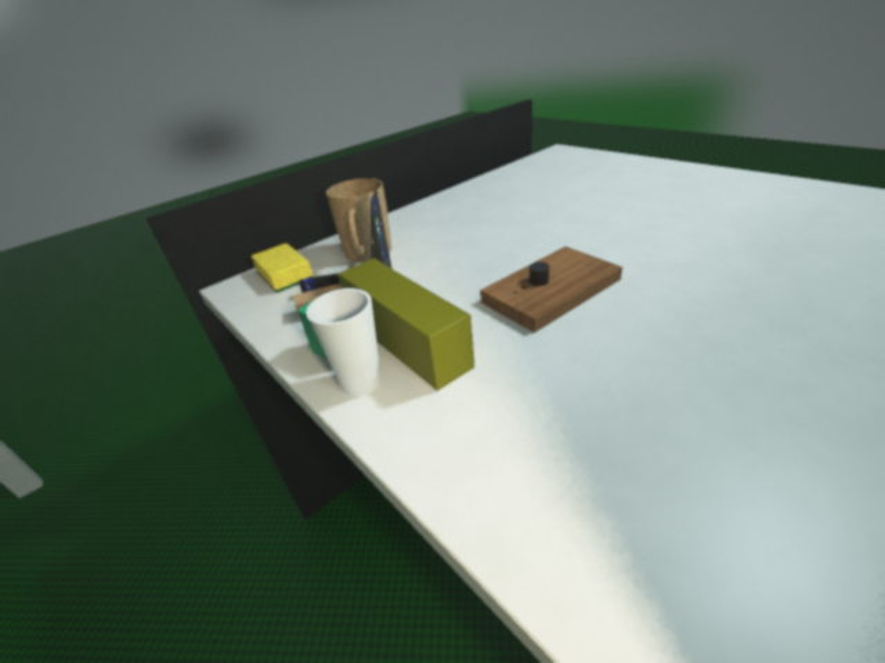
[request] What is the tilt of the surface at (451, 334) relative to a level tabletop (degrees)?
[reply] 89
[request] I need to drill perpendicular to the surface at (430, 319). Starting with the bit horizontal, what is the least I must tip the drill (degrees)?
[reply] 90
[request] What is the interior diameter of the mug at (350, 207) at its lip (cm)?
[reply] 9.5
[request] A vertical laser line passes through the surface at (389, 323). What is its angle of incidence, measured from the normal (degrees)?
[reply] 90
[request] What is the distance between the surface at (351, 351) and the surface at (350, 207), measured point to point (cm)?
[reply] 35.5
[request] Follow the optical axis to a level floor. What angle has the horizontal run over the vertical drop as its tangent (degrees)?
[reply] 54
